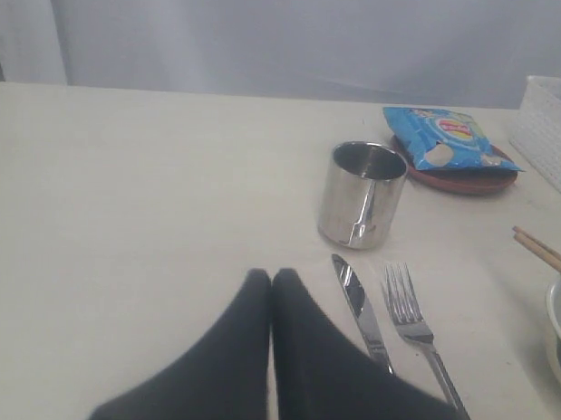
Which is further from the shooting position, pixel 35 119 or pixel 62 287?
pixel 35 119

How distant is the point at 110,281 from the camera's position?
14.16 inches

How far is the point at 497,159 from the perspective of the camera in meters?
0.499

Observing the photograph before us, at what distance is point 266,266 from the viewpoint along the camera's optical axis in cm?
38.3

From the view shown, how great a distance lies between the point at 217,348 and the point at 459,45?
0.829 metres

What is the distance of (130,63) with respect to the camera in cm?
74.5

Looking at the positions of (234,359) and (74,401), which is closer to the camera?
(234,359)

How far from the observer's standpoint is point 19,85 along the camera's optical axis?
63.4 cm

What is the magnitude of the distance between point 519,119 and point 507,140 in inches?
1.45

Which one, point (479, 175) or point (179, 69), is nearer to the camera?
point (479, 175)

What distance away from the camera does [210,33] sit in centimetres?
72.8

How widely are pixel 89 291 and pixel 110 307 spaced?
0.025 m

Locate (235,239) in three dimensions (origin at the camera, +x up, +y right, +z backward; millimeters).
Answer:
(-27, -42, -412)

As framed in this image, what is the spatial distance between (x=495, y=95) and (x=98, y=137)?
2.318 feet

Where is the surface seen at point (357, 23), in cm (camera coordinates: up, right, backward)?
(31.1, 12.8, -73.4)

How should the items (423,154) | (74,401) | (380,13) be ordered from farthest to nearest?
(380,13)
(423,154)
(74,401)

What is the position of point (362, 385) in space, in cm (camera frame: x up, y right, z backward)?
(-2.4, 1.1, -6.4)

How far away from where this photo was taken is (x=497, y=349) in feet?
1.118

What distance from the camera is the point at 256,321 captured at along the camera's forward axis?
0.089 meters

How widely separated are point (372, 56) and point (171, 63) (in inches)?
13.64

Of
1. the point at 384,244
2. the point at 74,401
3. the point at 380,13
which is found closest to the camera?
the point at 74,401

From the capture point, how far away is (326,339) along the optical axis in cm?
8.1

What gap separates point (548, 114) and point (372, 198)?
1.084 ft
